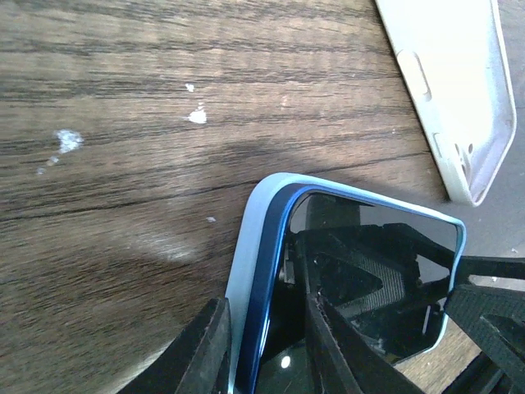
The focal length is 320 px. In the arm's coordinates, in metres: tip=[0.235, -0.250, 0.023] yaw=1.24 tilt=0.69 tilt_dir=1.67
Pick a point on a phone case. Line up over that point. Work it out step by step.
Phone case: at (244, 279)
Spot straight below the gripper: (267, 317)
Error right in the picture: about -0.004 m
Error up in the picture: about 0.010 m
Picture right, in the arm's axes = (cos(yaw), sin(yaw)) = (cos(1.24), sin(1.24)) = (0.325, 0.946)
Picture up, in the arm's axes = (-sin(yaw), cos(yaw)) = (-0.946, 0.325)
Move = error right * picture right + error up * picture up = -0.004 * (0.325, 0.946) + 0.010 * (-0.946, 0.325) = (-0.011, -0.001) m
Target = tip + move = (0.235, -0.250) + (-0.011, -0.001) = (0.224, -0.251) m
Length of the move = sqrt((-0.011)^2 + (-0.001)^2) = 0.011 m
Already lined up (within 0.02 m)? 0.011 < 0.02, so yes
